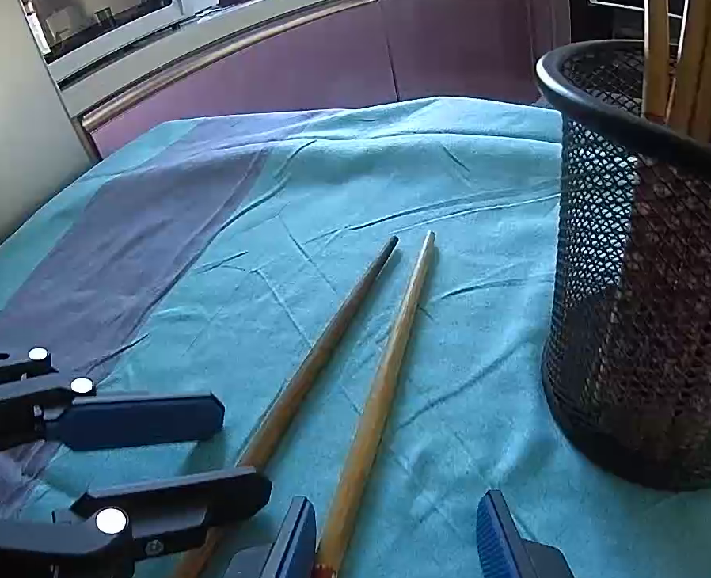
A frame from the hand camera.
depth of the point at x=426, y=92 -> It's 1259 millimetres away.
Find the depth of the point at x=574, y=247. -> The camera is 108 millimetres from the point at x=574, y=247.
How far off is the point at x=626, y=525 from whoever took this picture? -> The point at x=626, y=525 sits about 103 millimetres away.
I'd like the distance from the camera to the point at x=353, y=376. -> Roughly 164 millimetres.
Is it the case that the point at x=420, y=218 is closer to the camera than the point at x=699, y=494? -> no
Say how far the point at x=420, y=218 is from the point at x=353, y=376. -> roughly 95 millimetres
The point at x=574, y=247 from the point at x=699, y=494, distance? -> Around 80 millimetres, point to point.
